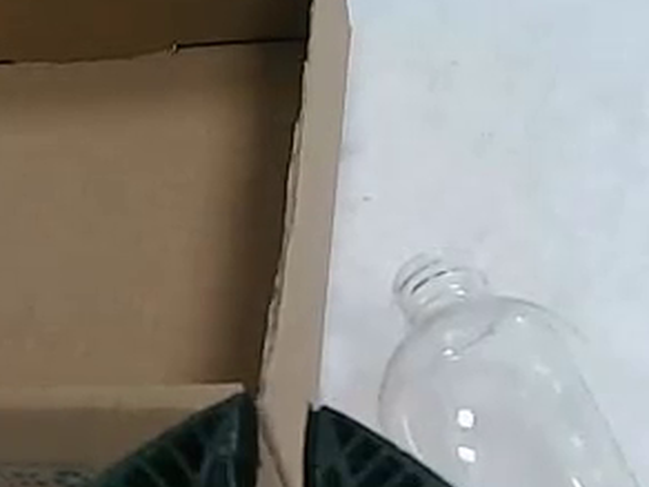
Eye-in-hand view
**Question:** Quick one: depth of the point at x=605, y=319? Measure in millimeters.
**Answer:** Roughly 250 millimeters.

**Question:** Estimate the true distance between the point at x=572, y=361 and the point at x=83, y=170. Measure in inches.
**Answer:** Around 6.2 inches, point to point.

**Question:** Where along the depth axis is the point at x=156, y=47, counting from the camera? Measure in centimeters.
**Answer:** It's roughly 33.7 centimeters from the lens.

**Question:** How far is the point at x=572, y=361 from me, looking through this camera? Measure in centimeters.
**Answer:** 24.2 centimeters.

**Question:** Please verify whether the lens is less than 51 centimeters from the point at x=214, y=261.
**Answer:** yes

